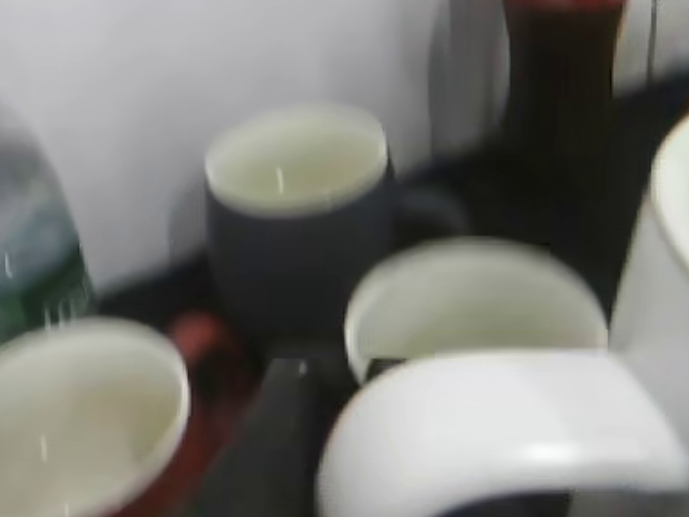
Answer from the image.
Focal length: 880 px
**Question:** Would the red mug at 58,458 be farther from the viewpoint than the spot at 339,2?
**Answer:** no

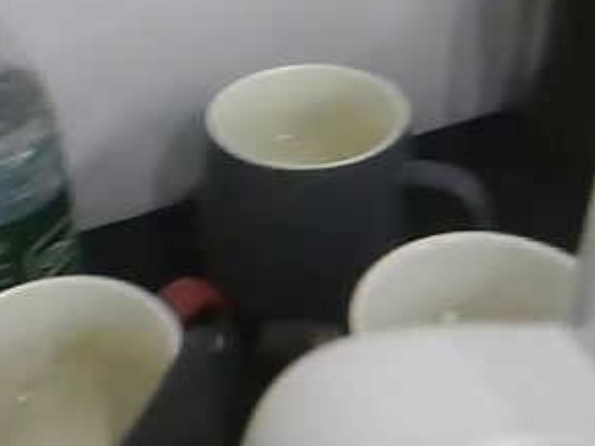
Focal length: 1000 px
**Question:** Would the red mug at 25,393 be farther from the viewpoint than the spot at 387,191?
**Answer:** no

